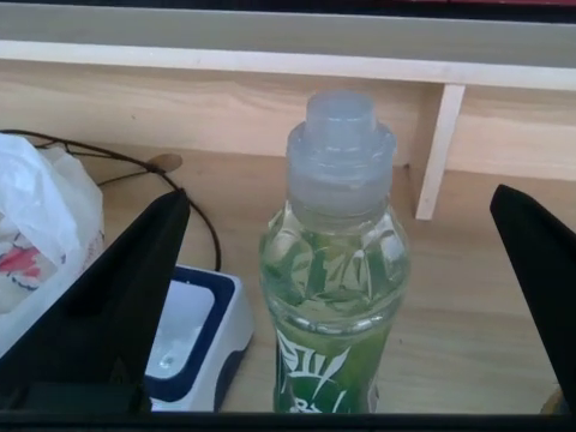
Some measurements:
The spot at pixel 568,47 appears at a camera distance of 0.332 m.
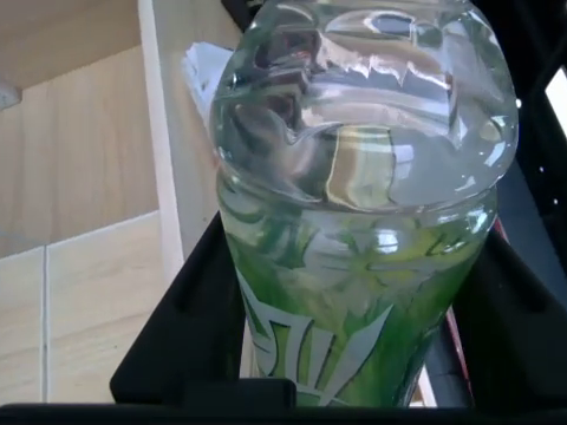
The spot at pixel 111,234 appears at a camera distance of 0.359 m.
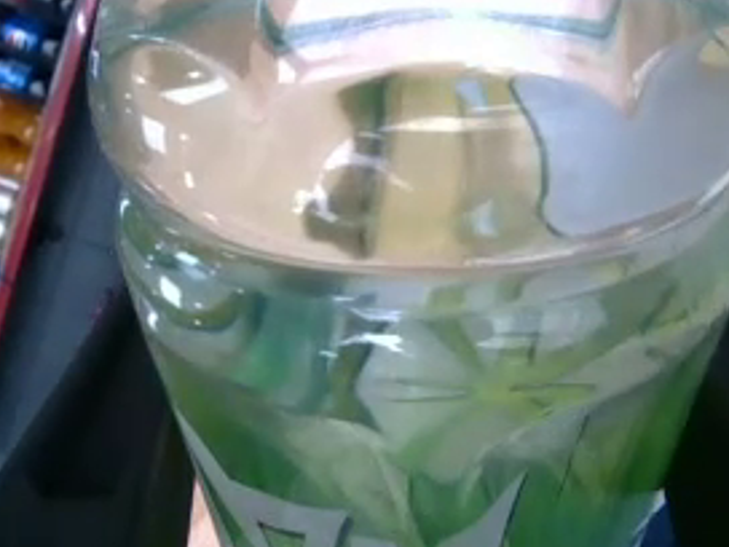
The spot at pixel 28,269 appears at a camera distance of 2.020 m.
